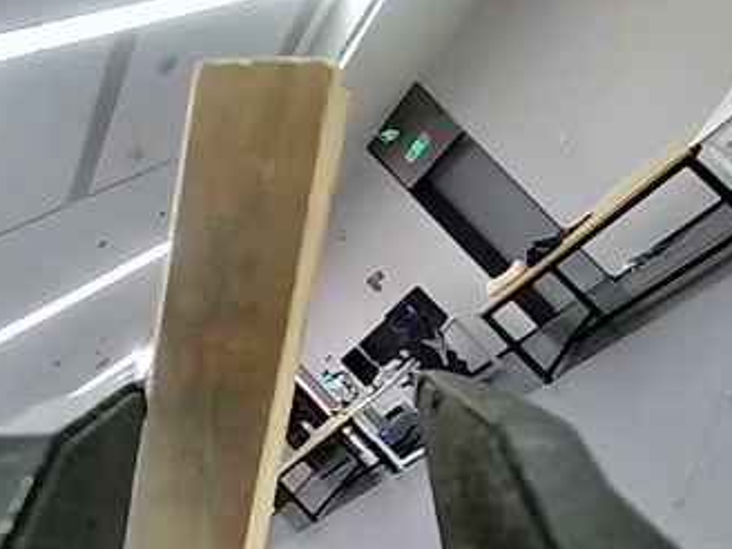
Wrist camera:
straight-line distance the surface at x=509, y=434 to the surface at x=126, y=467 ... 5.2 centimetres
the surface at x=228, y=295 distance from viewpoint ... 10.4 centimetres
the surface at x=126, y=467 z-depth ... 9.0 centimetres
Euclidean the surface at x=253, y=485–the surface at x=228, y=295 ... 2.9 centimetres
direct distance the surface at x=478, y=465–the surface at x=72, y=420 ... 4.8 centimetres
